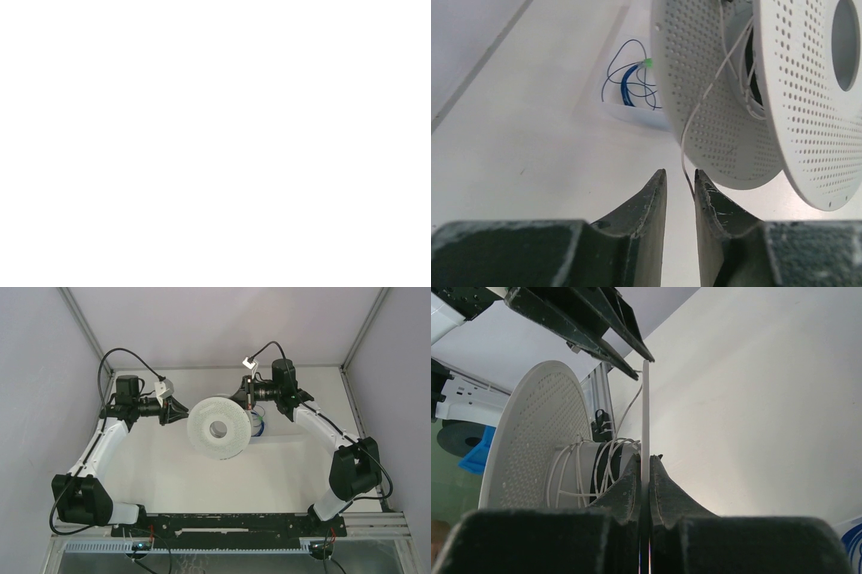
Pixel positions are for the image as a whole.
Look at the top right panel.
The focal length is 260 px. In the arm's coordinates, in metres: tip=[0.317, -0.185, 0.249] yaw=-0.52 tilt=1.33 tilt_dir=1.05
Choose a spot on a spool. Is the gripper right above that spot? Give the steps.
Spool: at (811, 120)
Going straight down, the gripper lands at: (684, 230)
Offset right in the picture ~ 0.063 m
Offset up in the picture ~ 0.014 m
Picture right, in the arm's axes = (cos(yaw), sin(yaw)) = (cos(-0.52), sin(-0.52)) = (0.868, -0.497)
Picture up, in the arm's axes = (-sin(yaw), cos(yaw)) = (0.497, 0.868)
Move = offset right * picture right + offset up * picture up = 0.063 * (0.868, -0.497) + 0.014 * (0.497, 0.868) = (0.062, -0.019) m
Target = tip + move = (0.317, -0.185) + (0.062, -0.019) = (0.379, -0.204) m
Distance to move = sqrt(0.062**2 + (-0.019)**2) = 0.065 m
Lined up (within 0.02 m)? 0.065 >= 0.02, so no
